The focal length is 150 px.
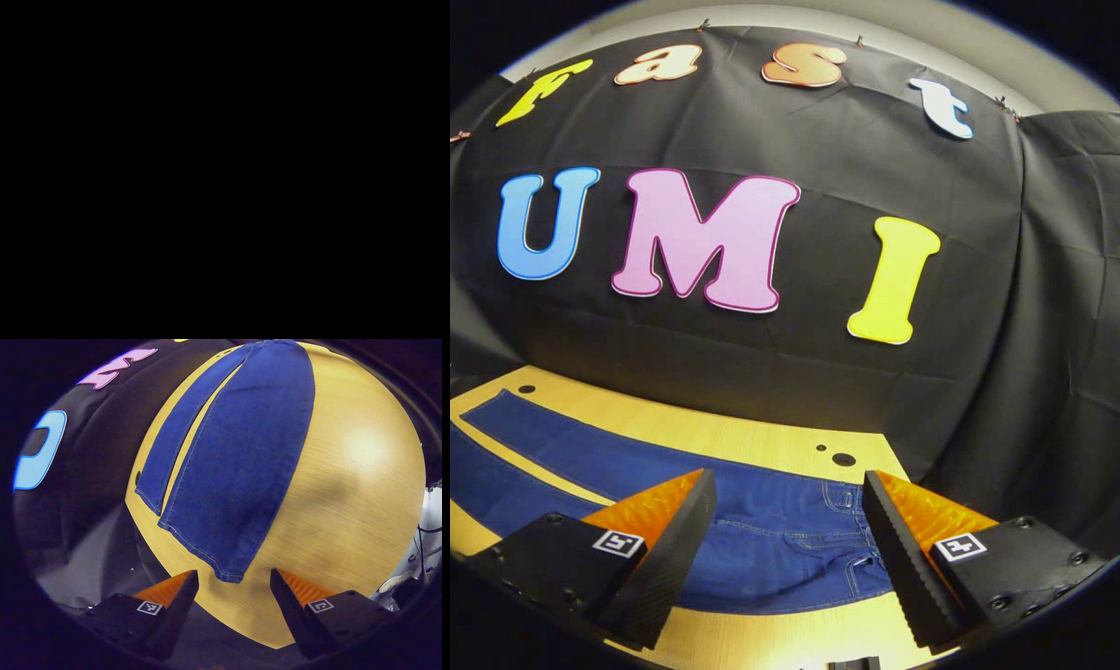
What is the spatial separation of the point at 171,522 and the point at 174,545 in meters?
0.05

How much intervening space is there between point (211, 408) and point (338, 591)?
35.4 centimetres

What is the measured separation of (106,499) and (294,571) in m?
0.71

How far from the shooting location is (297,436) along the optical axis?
126mm

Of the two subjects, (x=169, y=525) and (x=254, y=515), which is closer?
(x=254, y=515)

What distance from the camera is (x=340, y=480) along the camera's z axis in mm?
100

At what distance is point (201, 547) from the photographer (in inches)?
8.09

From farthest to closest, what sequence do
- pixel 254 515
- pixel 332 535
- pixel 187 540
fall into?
pixel 187 540 → pixel 254 515 → pixel 332 535

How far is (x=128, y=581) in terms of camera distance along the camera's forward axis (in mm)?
502

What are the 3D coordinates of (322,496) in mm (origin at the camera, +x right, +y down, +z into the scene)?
(92, -9, 112)

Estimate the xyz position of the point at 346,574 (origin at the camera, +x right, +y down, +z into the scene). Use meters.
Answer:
(0.114, 0.075, 0.084)

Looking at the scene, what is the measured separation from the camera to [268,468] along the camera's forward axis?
0.15 m

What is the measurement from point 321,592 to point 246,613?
0.406ft

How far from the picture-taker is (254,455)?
0.522 ft

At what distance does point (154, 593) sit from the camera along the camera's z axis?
0.09m

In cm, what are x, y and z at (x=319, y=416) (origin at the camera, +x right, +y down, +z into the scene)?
(10.7, -11.5, 10.9)

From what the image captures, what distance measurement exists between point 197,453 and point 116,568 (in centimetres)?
64.2

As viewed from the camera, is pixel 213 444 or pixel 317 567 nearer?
pixel 317 567

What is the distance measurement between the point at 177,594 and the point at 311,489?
0.16 m

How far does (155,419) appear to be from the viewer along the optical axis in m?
0.50

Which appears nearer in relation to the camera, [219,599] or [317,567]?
[317,567]

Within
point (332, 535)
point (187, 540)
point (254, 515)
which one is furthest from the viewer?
point (187, 540)

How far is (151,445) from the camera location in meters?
0.42
